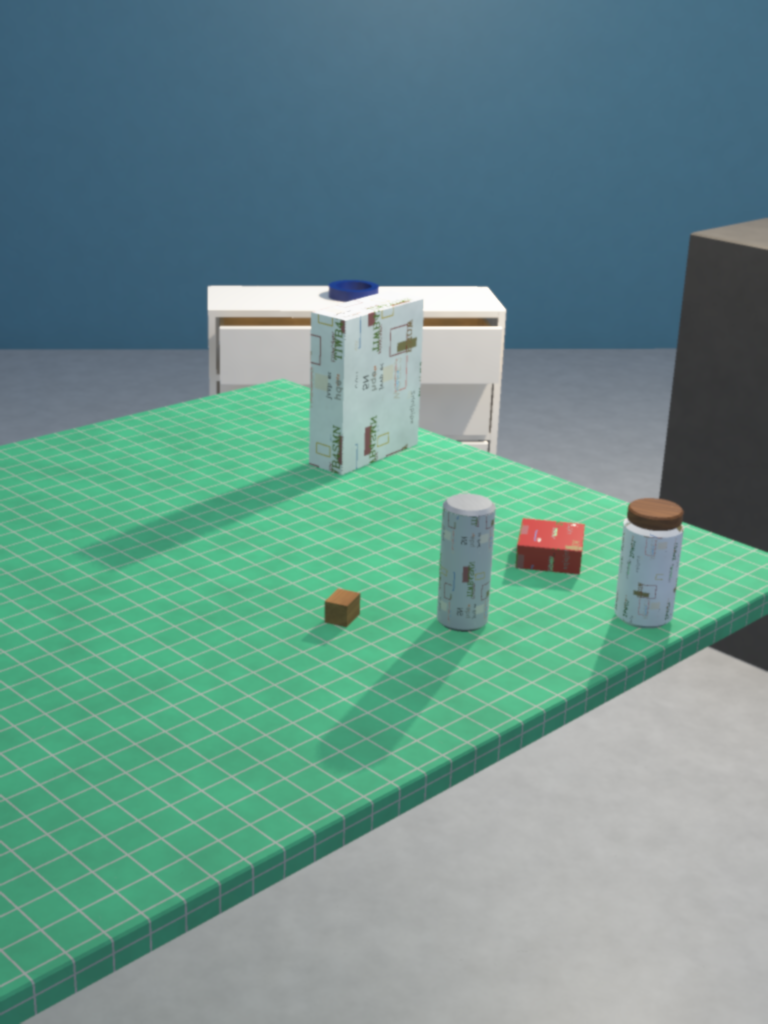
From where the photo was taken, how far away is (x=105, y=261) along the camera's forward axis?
4828 millimetres

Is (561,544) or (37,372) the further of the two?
(37,372)

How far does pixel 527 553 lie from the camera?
154.7cm

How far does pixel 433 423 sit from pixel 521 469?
108.4cm

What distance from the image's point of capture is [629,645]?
1394mm

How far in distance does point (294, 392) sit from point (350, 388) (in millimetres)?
369

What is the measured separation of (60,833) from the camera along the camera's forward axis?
107.3 centimetres

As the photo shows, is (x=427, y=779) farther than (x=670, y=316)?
No

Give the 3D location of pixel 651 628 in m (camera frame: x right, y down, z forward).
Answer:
(0.277, 0.121, 1.430)

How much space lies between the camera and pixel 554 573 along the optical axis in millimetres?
1547

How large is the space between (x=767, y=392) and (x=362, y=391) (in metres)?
1.221

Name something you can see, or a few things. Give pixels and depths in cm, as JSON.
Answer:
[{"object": "box", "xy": [364, 380], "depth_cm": 179.2}, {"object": "can", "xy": [465, 562], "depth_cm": 137.5}]

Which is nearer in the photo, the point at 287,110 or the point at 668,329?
the point at 287,110

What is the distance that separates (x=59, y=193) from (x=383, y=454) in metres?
3.222

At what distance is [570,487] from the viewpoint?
1795 millimetres

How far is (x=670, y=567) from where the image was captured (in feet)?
4.597

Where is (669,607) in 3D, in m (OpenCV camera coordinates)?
(0.294, 0.098, 1.423)

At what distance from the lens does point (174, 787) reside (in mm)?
1136
